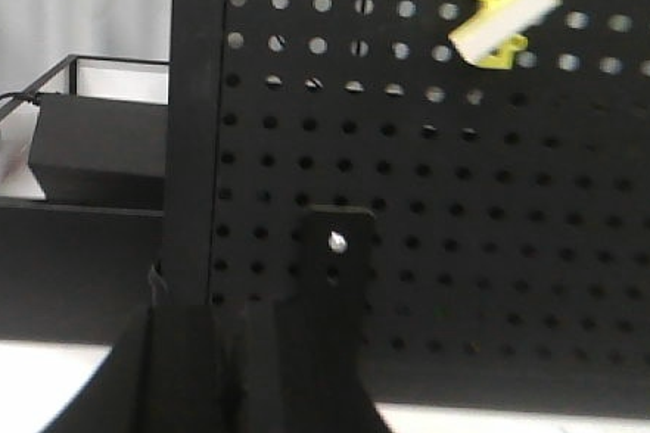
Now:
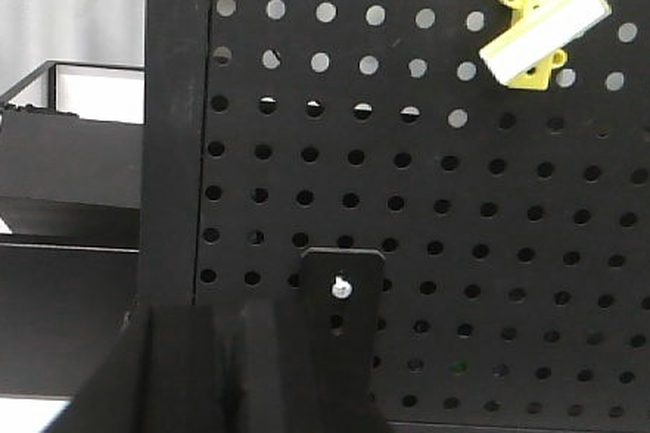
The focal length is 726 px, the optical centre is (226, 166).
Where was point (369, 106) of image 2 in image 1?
[359, 84]
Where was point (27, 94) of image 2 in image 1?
[53, 84]
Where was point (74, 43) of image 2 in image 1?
[92, 41]
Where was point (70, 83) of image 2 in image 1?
[90, 74]
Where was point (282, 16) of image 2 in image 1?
[285, 7]
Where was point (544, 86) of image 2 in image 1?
[508, 66]
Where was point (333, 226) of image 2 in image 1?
[330, 187]
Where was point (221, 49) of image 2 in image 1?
[234, 34]
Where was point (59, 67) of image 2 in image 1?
[80, 60]
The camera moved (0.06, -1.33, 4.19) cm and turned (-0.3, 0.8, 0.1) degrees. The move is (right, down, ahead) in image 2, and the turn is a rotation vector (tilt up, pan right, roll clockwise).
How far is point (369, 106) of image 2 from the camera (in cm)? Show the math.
Same point in image 1: (359, 84)
Lens distortion: small
Corrected for the turn = (359, 84) rotated by (0.3, -0.8, -0.1) degrees = (348, 80)
Disparity in y = 80 - 106 = -26 px
Pixels from centre = 80 - 166 = -86 px
Depth = (focal length · move down - pixels from centre · move ahead) / disparity = (726 · (-1.33) - (-86) · 4.19) / (-26) = (-965.58 - (-360.34)) / (-26) = -605.24 / (-26) = 23.3 cm
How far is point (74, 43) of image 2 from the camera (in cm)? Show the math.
Same point in image 1: (92, 41)
Lens distortion: small
Corrected for the turn = (92, 41) rotated by (0.3, -0.8, -0.1) degrees = (81, 37)
Disparity in x = 81 - 74 = 7 px, too small to triangulate
Depth ≈ 90.9 cm
